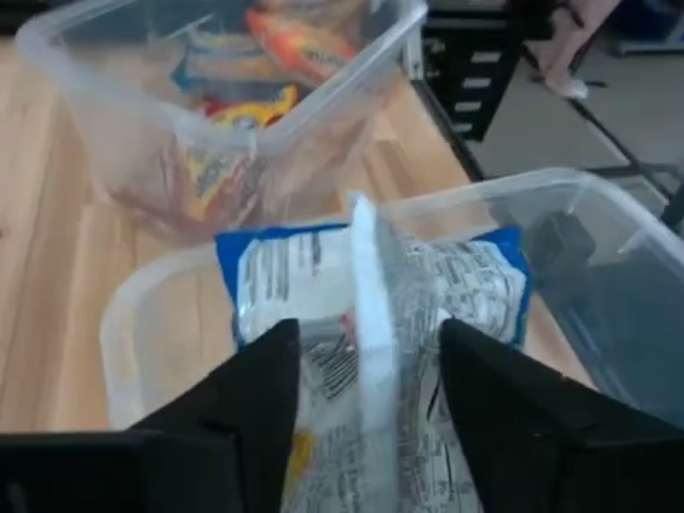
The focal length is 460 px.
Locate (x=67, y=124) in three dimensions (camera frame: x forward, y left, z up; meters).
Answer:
(0.457, 0.279, 0.134)

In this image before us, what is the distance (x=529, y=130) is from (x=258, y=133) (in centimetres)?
240.7

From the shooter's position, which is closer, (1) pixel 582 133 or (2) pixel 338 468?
(2) pixel 338 468

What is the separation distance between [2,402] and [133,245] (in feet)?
0.472

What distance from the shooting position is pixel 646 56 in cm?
323.3

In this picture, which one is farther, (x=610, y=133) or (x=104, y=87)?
(x=610, y=133)

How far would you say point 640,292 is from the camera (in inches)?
11.90

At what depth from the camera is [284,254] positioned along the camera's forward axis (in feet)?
0.396

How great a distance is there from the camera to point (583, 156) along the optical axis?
7.493 ft

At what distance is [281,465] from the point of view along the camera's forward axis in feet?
0.266

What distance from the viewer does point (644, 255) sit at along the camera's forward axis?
287 mm

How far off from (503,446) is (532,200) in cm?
23.2

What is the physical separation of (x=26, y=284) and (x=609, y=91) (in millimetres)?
3217

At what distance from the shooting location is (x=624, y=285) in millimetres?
309

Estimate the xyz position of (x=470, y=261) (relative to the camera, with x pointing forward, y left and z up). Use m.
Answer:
(0.123, -0.034, -0.001)

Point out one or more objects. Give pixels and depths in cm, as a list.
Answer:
- held packet (297,287): 11.5 cm

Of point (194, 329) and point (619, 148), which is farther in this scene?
point (619, 148)

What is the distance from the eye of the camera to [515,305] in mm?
117
